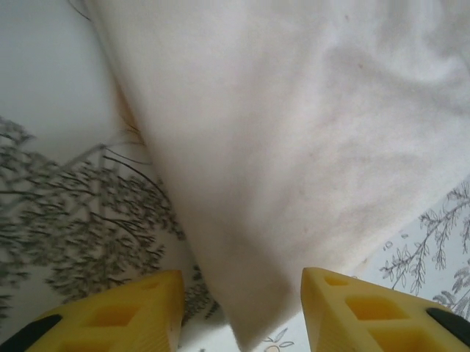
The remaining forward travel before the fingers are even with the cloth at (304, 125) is 4.8 cm.
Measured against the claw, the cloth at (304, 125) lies right.
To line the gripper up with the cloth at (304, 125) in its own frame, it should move 2.6 cm right and 3.9 cm up.
